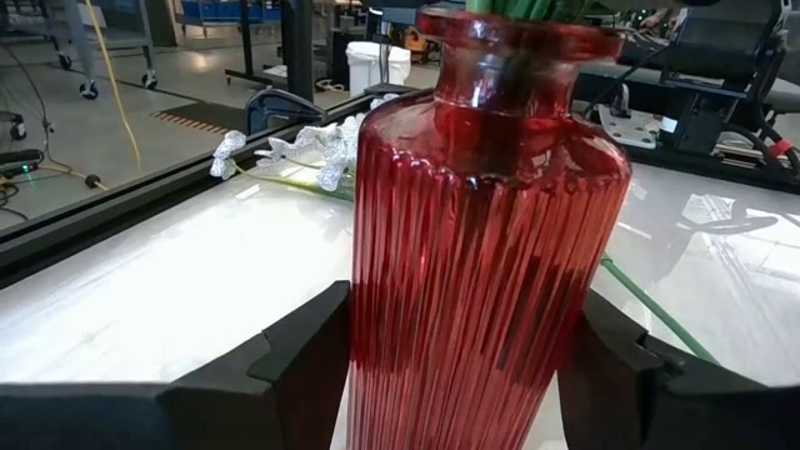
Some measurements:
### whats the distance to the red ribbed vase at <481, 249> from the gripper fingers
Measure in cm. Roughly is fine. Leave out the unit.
4

